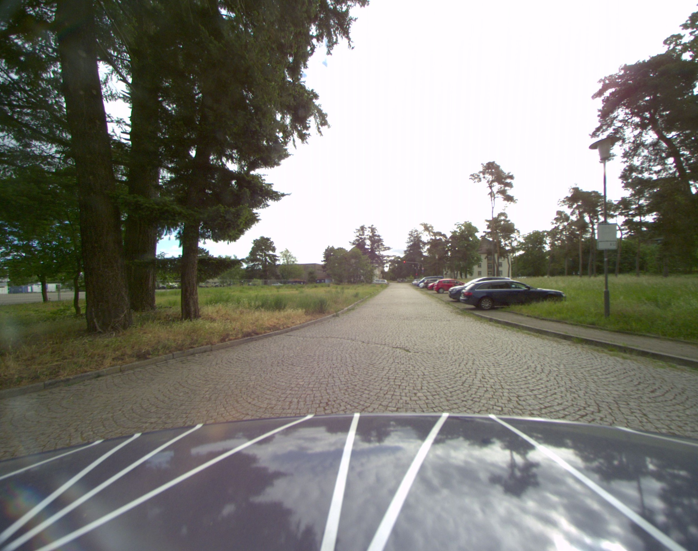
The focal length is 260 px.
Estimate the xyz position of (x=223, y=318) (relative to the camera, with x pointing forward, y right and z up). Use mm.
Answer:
(9620, -4505, -1584)

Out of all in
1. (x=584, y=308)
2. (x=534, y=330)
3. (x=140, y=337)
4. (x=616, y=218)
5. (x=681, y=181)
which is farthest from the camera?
(x=616, y=218)

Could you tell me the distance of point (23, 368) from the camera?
487cm

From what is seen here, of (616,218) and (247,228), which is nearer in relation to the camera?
(247,228)

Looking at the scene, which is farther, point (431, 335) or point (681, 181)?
point (681, 181)

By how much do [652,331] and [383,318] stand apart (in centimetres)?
773

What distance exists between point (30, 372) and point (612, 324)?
42.9ft

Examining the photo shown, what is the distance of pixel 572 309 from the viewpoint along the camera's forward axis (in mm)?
8911

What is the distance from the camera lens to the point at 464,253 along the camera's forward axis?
66.3 meters

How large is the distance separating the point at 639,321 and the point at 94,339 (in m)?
13.4

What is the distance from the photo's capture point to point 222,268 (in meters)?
9.28

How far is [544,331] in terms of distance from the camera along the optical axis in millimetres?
7593

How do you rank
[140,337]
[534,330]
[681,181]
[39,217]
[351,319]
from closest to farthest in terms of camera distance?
[39,217]
[140,337]
[534,330]
[351,319]
[681,181]

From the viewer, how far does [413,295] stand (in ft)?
80.5

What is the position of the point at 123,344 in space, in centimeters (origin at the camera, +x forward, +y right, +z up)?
(609, -509, -156)

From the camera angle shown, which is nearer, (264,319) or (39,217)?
(39,217)

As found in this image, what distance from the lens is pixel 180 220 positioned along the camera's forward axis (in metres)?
6.57

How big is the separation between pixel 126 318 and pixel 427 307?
1318 centimetres

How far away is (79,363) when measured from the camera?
521cm

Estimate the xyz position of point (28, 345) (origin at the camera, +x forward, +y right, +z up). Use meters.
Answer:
(5.58, -6.56, -1.45)

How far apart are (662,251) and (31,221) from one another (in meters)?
36.6

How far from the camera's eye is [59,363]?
5.11 metres

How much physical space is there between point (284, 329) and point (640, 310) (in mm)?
10605
